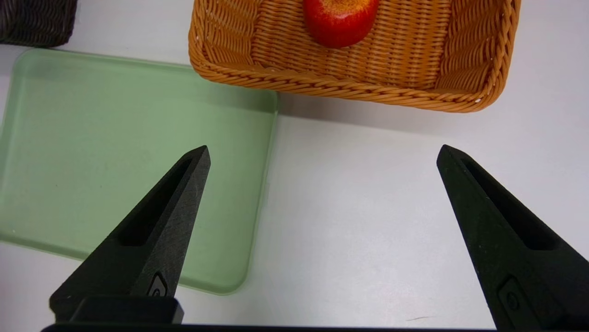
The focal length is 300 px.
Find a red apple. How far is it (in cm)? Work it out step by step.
Position in the image: (338, 19)
Opposite edges: (306, 23), (372, 23)
Span in pixels = 372 − 306 = 66 px
Physical span ≈ 6.7 cm
Distance = focal length × physical span ÷ span in pixels = 300 × 6.7 ÷ 66 = 30.5 cm
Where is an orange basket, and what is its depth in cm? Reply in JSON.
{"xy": [428, 62], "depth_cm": 33.4}
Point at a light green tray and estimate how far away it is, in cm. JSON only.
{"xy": [107, 115], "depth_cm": 39.9}
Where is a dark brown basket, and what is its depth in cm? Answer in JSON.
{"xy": [35, 20], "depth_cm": 35.7}
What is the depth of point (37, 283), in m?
0.400
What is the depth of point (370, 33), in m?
0.348
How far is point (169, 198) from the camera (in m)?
0.091
